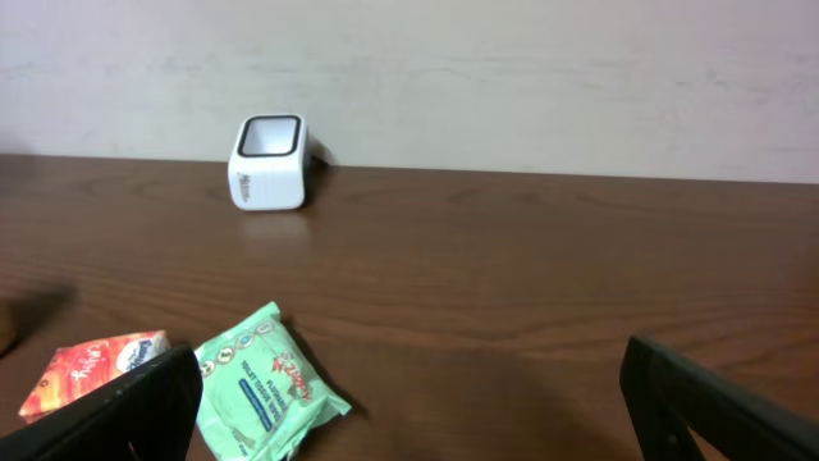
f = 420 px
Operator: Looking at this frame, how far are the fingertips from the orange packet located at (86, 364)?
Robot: 27.9 centimeters in a straight line.
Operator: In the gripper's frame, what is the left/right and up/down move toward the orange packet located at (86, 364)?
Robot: It's 21.1 centimeters left and 12.2 centimeters down.
